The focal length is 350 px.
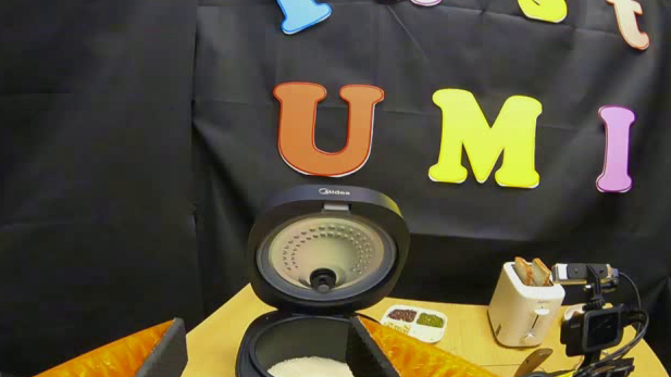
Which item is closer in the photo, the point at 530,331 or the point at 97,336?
the point at 530,331

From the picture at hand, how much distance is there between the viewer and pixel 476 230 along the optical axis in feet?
2.942

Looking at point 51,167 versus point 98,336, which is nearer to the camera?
point 51,167

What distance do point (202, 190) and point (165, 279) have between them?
0.339 meters

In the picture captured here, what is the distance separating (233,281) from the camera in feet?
3.408

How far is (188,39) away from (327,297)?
0.884 m

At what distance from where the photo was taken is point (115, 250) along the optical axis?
777 millimetres

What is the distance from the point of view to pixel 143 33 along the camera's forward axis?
2.408ft

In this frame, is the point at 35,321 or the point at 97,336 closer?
the point at 35,321

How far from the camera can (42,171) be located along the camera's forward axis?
0.577 meters

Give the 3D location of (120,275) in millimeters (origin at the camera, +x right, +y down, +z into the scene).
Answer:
(-581, 283, 794)

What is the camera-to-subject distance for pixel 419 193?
92.1 cm

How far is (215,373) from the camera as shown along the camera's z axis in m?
0.493

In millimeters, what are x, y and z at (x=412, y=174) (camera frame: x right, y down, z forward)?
(210, -42, 921)

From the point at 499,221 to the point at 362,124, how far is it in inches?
19.27

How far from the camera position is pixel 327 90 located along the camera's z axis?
3.055 feet

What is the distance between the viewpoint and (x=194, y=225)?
1009 mm

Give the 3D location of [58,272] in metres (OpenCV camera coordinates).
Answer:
(-0.670, 0.250, 0.631)

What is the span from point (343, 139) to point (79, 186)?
0.704 meters

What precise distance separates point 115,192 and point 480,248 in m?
0.991

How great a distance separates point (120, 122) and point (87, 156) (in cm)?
13.6
